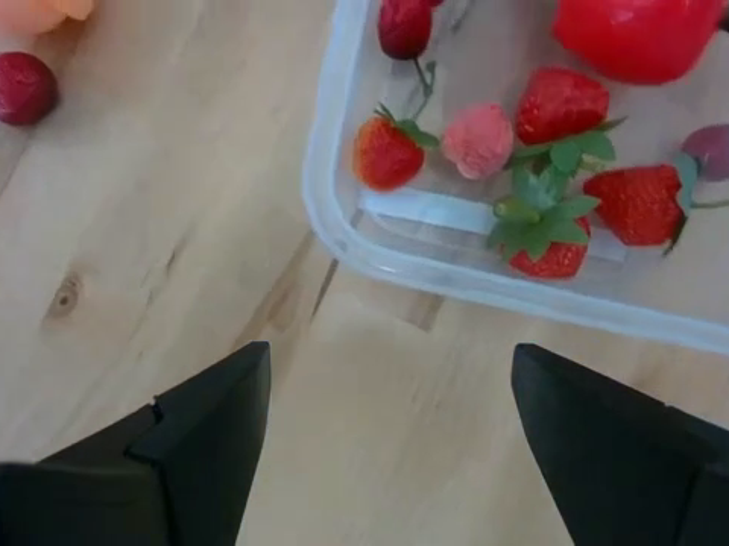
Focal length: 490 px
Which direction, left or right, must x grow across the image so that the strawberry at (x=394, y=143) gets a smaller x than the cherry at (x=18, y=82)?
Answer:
left
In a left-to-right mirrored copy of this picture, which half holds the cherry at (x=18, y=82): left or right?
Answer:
right
